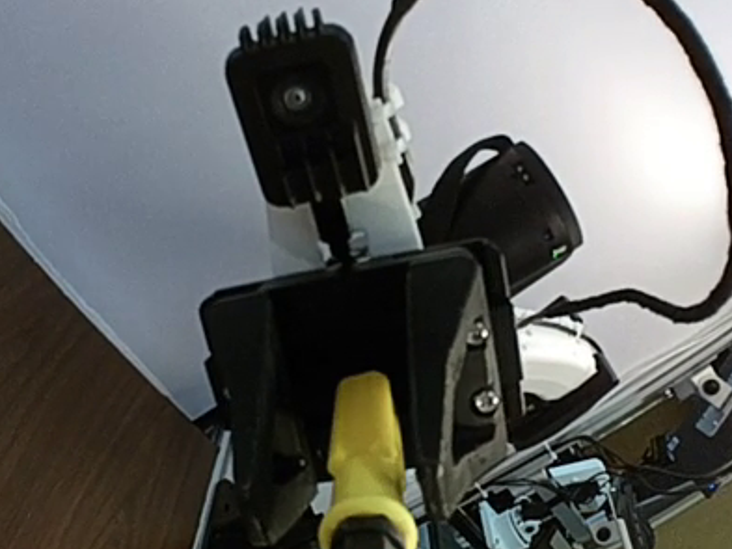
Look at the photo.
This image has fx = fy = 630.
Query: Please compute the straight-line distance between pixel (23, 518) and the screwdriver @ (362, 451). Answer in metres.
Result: 0.458 metres
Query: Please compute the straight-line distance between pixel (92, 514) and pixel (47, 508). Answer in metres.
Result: 0.053 metres
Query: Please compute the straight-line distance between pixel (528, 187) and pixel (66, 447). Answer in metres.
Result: 0.497 metres
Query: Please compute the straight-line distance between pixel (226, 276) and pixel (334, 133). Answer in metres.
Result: 0.579 metres
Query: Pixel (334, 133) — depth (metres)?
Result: 0.177 metres
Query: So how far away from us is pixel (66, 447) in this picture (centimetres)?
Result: 54.2 centimetres
